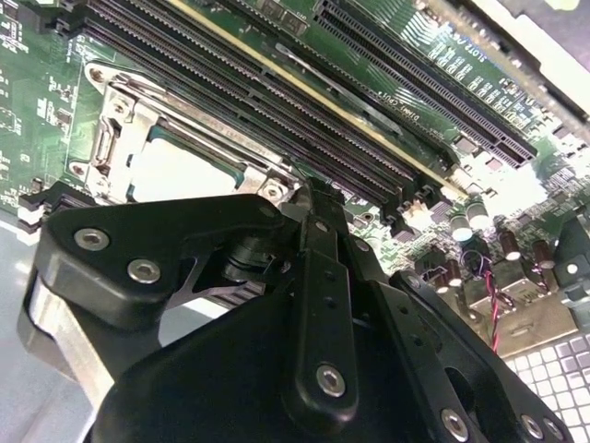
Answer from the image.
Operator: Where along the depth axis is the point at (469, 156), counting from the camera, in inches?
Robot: 5.5 in
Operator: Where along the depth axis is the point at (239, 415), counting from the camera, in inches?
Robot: 2.3 in
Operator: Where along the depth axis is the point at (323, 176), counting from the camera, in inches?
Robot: 6.2 in
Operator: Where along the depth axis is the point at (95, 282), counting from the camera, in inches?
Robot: 2.6 in
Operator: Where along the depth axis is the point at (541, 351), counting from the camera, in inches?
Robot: 6.1 in
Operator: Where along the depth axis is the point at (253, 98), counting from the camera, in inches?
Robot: 5.3 in
